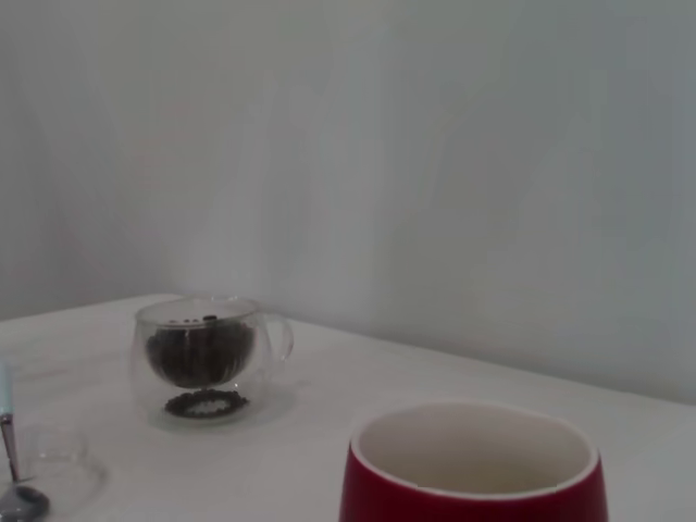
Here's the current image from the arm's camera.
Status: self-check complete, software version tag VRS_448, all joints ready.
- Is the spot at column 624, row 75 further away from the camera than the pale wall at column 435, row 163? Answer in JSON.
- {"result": false}
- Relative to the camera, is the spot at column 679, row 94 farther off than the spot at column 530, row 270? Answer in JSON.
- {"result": false}
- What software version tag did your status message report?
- VRS_448
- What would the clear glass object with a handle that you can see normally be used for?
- It is normally used for holding drinks.
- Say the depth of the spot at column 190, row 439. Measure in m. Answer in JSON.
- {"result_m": 0.482}
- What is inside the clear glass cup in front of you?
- Small dark pieces that look like beans are inside the clear glass cup.
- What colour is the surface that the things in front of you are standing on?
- The surface is white.
